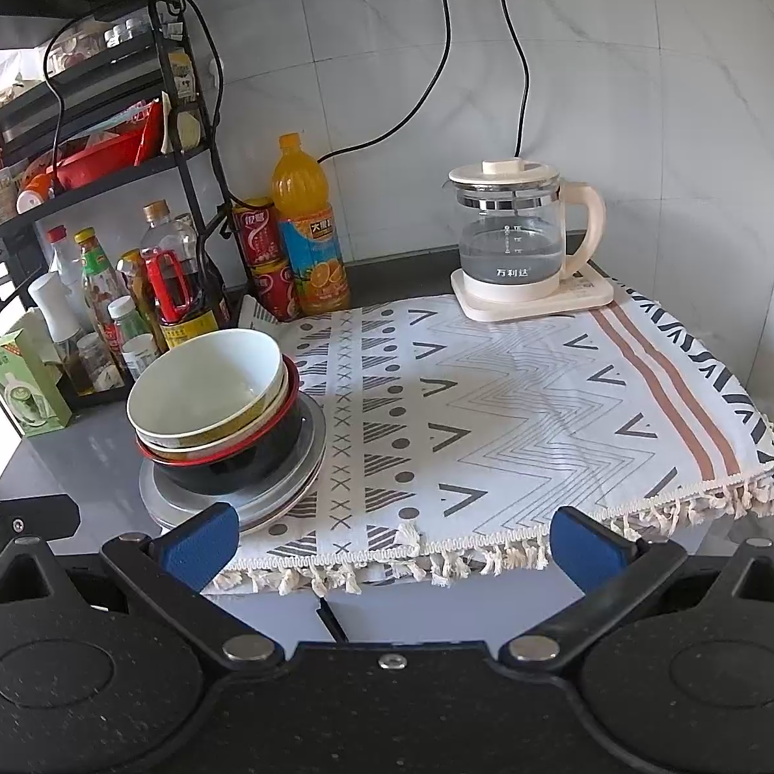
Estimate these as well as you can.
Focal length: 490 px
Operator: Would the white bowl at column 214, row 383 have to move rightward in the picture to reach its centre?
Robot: yes
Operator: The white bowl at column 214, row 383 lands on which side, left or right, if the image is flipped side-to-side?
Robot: right
